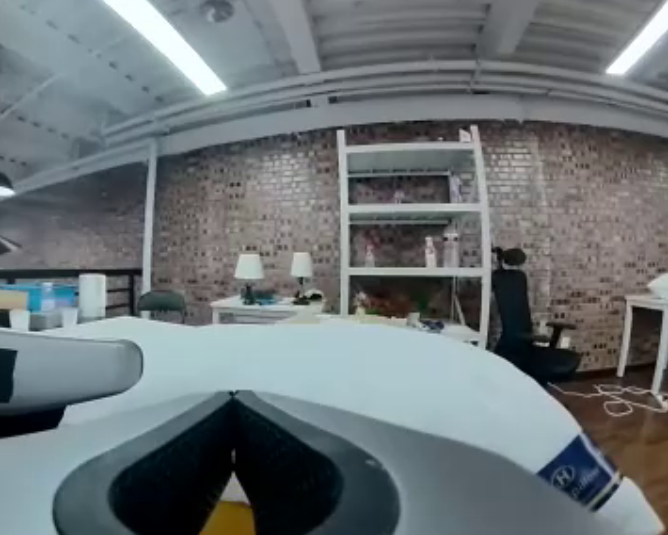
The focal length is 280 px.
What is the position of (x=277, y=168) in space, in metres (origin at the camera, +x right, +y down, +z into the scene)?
(-0.522, -0.984, 2.698)

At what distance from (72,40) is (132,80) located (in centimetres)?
80.3

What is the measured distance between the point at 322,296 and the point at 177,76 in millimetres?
2647

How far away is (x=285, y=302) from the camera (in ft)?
6.980

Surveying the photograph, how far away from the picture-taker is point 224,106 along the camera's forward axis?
92.36 inches

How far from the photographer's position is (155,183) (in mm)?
2711

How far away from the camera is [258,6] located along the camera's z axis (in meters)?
1.650

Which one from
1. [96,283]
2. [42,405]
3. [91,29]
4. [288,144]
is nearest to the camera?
[42,405]

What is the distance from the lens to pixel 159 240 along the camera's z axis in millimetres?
2798

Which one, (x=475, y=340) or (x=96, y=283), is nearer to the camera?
(x=96, y=283)

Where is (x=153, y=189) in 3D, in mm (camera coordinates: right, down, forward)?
(-1994, -907, 2687)

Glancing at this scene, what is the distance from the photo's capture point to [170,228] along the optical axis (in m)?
2.784

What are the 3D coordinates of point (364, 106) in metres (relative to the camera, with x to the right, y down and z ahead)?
(0.364, -1.537, 2.631)

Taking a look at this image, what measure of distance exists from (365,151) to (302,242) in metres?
1.032

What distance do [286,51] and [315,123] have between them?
73.2 cm

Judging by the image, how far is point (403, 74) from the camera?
224.7 cm

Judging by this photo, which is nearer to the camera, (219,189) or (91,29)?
(91,29)

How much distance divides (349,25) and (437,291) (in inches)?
91.36

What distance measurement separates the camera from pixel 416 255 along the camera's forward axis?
257.7 centimetres

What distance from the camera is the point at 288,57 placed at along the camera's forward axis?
2.314 meters

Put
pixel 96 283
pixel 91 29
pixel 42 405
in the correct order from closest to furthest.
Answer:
pixel 42 405 < pixel 96 283 < pixel 91 29

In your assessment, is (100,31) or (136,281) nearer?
(100,31)

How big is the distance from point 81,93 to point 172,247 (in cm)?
217.7
